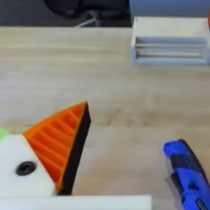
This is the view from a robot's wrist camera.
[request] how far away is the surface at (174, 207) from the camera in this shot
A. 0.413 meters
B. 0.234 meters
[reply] A.
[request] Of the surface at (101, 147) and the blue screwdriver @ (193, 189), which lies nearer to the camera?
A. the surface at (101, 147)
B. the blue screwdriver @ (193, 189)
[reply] B.
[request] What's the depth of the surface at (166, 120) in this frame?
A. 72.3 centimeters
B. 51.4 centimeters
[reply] B.
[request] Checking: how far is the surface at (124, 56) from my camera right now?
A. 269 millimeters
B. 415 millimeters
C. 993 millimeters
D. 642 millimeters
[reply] D.
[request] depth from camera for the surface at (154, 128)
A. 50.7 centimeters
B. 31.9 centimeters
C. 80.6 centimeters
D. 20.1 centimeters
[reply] A.
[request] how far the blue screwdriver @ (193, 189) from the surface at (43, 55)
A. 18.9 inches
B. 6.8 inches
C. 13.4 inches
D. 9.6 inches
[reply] A.
